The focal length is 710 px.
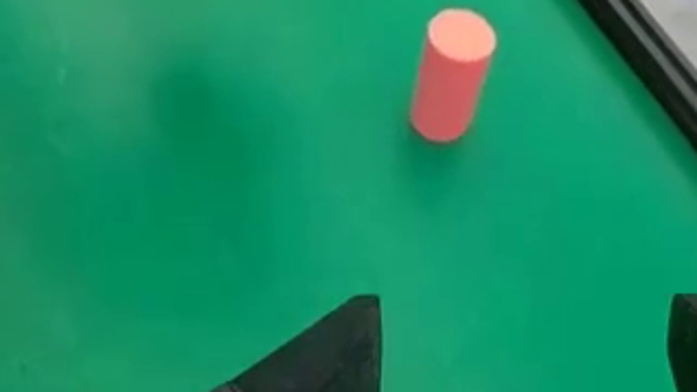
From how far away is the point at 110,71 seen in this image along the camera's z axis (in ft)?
1.157

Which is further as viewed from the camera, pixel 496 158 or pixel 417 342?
pixel 496 158

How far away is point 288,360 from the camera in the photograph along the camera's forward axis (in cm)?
8.3

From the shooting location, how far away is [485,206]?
0.326 metres

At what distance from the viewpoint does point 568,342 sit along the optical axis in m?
0.292

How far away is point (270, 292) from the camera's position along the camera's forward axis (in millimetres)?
298

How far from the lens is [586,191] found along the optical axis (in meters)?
0.334

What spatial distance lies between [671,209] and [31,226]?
285mm

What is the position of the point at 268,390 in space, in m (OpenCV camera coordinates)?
(-0.008, 0.020, 0.075)

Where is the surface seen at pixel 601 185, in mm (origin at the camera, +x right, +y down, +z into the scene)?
(124, -5, 336)

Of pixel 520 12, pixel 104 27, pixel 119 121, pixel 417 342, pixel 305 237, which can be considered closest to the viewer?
pixel 417 342

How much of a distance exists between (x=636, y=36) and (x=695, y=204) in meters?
0.099

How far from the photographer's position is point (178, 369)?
0.281 meters

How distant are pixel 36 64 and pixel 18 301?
0.118 m

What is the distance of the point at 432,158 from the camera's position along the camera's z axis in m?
0.339

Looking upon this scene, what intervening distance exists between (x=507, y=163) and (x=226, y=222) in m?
0.133

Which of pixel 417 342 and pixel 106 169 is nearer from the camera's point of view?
pixel 417 342

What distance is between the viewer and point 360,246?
0.312 meters

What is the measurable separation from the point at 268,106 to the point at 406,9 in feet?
0.325

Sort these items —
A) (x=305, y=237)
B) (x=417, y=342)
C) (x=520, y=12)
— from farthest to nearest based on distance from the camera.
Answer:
(x=520, y=12)
(x=305, y=237)
(x=417, y=342)

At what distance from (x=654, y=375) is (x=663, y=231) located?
7.4cm

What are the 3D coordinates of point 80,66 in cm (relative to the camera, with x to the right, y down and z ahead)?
(-12.2, -6.0, 35.2)
